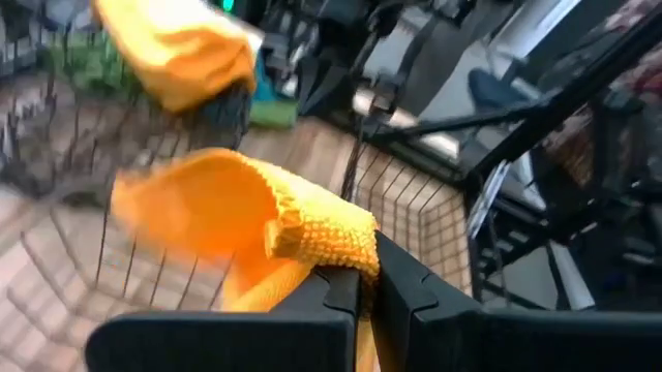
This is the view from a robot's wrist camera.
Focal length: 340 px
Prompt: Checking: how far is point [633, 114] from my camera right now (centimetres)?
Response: 76.0 cm

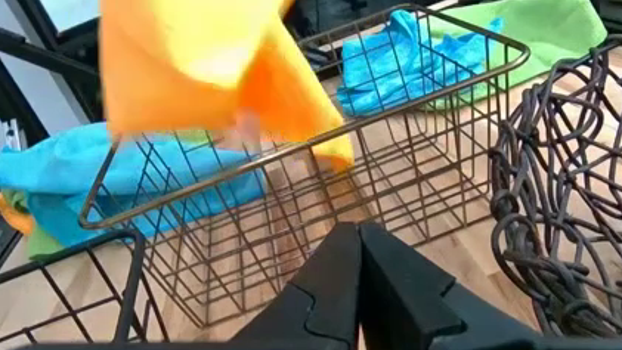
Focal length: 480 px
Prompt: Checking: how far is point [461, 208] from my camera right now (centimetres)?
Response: 36.5 cm

